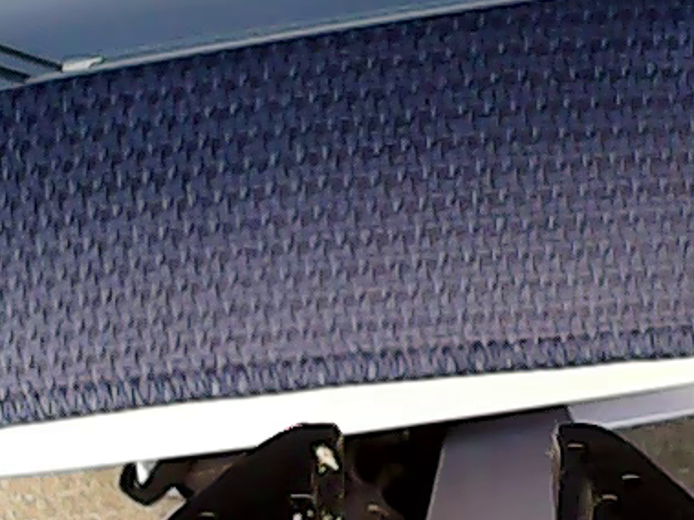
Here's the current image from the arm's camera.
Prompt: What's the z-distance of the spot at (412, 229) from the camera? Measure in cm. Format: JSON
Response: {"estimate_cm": 33.8}

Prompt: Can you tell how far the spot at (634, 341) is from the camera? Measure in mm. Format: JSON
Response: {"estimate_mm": 333}

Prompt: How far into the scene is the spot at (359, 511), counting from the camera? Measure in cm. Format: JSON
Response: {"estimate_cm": 51.9}

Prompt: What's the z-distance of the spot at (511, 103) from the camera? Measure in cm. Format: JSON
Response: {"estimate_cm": 33.1}

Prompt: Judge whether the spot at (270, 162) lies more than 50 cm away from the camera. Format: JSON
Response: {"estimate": false}

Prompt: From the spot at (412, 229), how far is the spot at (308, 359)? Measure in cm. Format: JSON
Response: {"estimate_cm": 4.8}

